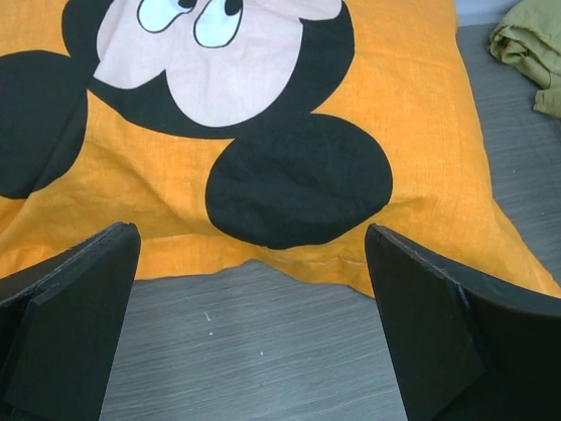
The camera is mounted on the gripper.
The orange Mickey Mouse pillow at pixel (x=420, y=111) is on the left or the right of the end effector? Right.
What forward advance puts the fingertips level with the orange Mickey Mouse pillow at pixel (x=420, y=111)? 19.6 cm.
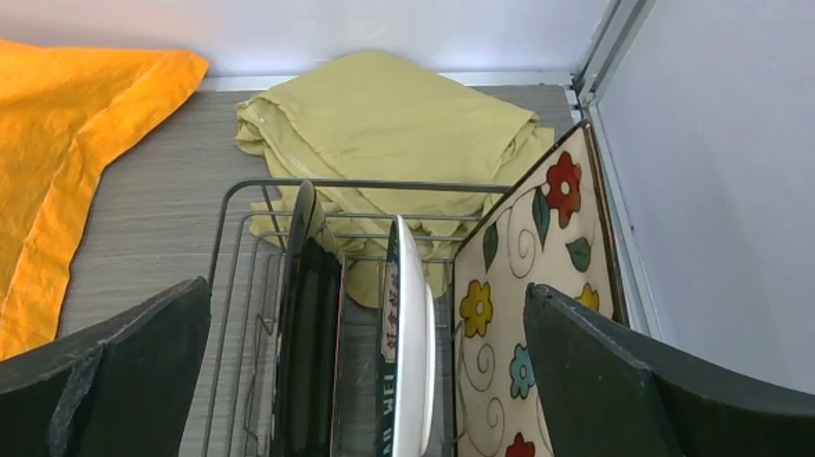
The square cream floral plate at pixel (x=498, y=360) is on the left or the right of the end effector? Right.
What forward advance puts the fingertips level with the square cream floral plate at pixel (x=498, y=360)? 9.4 cm.
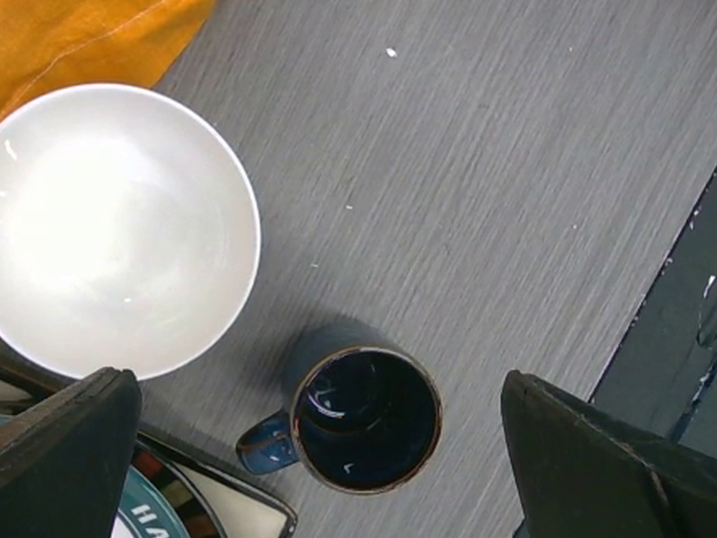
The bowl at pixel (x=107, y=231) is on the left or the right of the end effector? Left.
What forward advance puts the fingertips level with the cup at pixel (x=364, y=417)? 7.9 cm.
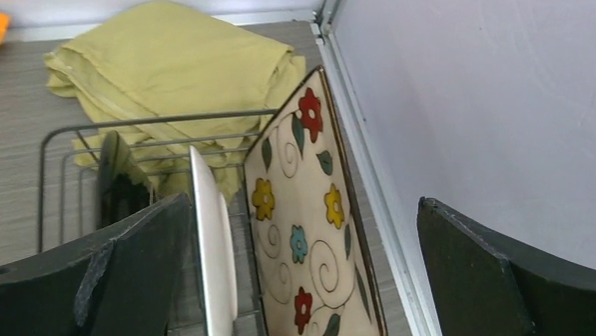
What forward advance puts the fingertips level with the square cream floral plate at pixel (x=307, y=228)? 8.9 cm.
